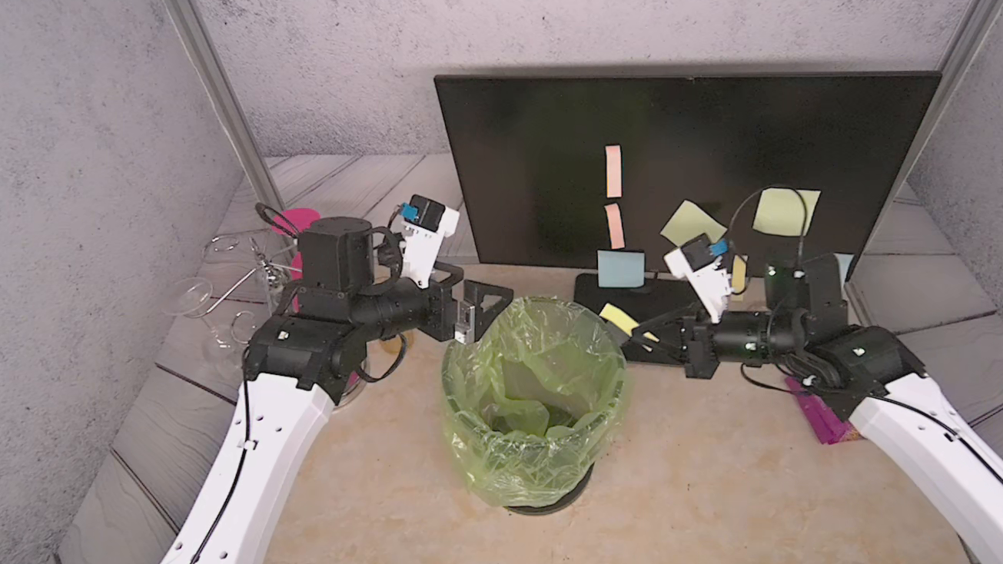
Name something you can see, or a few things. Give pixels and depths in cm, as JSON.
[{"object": "clear wine glass", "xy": [193, 295], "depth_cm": 80.3}]
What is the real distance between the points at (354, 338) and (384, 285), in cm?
9.4
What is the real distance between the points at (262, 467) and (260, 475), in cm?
0.6
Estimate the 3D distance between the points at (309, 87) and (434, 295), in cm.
58.7
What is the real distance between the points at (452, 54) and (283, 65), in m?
0.28
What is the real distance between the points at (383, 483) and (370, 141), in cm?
60.1
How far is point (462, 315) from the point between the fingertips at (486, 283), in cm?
9.7
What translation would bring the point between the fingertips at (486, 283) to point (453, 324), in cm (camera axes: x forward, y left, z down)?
-8.1, 2.7, 4.7
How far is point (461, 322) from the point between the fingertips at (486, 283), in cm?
9.7
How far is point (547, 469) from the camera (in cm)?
67.9
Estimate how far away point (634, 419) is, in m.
0.99
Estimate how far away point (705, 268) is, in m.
0.61
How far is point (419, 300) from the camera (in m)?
0.61
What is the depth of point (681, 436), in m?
0.97
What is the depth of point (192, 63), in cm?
90.9
